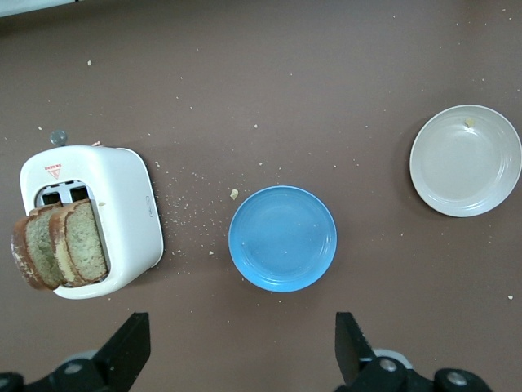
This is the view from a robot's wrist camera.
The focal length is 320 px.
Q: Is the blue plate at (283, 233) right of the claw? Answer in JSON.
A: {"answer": true}
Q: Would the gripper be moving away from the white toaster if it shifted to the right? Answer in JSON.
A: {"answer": true}
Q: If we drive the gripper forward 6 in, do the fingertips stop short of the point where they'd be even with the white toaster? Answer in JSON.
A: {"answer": true}
